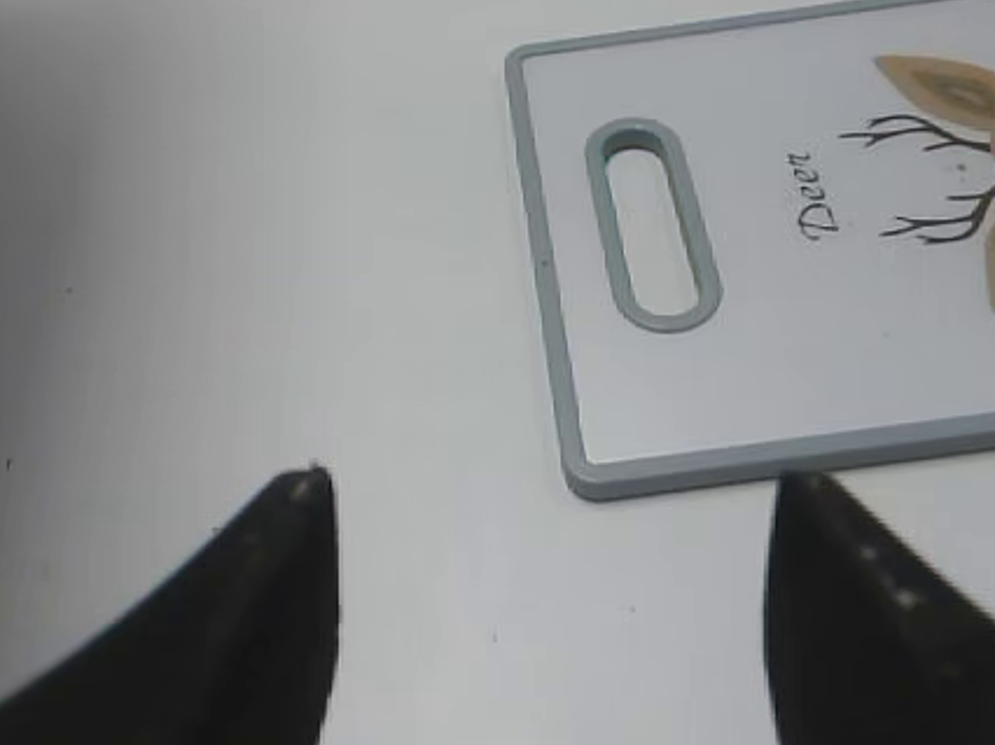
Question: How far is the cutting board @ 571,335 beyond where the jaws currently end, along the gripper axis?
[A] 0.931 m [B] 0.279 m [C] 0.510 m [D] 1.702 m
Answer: B

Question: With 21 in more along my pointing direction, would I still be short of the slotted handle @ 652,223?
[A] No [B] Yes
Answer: A

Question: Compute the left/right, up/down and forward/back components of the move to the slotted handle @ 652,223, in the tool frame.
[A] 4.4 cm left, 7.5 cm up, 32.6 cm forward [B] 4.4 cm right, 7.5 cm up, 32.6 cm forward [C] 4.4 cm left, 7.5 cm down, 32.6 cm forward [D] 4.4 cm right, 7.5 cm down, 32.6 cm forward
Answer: D

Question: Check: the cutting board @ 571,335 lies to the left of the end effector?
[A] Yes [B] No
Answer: B

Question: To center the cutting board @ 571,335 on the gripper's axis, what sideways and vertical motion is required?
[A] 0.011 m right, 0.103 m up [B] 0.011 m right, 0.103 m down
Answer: B

